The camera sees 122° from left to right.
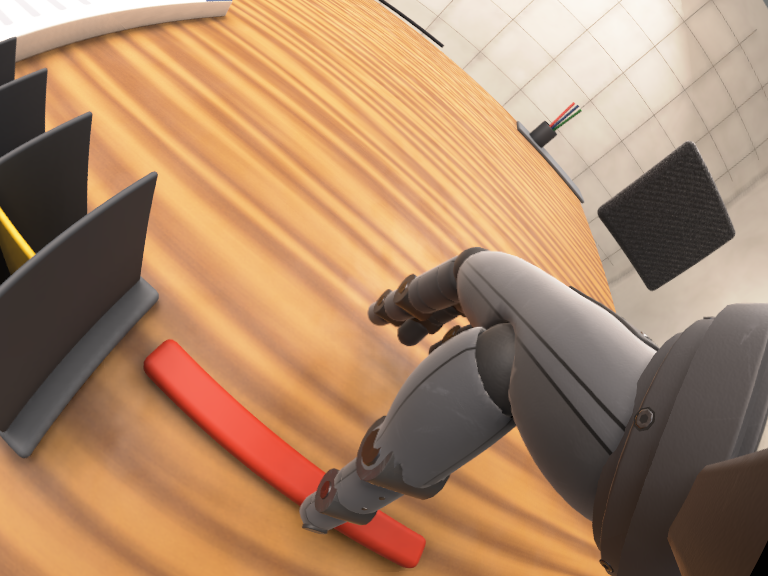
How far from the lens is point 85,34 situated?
193 millimetres

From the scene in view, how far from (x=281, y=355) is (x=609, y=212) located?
135.6 centimetres

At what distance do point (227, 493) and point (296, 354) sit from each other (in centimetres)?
8.9

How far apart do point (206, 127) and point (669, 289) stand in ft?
8.317

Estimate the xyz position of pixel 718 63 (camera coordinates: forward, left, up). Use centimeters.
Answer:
(117.5, -199.3, 133.7)

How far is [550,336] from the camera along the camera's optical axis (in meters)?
0.070

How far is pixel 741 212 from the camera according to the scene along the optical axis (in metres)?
1.500

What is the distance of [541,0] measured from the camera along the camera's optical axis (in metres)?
1.415

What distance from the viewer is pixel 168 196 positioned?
0.197m

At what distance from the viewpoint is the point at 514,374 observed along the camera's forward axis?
0.246ft

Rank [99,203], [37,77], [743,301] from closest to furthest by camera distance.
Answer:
1. [37,77]
2. [99,203]
3. [743,301]

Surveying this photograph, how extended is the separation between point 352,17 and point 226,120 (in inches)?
27.10

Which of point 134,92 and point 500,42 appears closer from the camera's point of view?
point 134,92

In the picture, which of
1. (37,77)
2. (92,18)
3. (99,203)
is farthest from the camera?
(92,18)

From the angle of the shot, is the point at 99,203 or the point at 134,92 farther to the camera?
the point at 134,92

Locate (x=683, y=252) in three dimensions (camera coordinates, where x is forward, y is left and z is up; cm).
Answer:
(111.6, -122.5, 14.5)

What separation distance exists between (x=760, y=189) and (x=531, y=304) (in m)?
2.875

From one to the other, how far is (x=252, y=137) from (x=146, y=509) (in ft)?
0.903

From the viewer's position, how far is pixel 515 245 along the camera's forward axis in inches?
19.58

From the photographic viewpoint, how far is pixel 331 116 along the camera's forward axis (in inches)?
14.55

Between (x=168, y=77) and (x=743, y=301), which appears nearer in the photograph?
(x=168, y=77)

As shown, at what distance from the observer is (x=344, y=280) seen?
0.256 meters

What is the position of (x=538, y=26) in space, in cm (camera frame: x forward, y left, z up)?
(152.2, -86.5, 146.4)
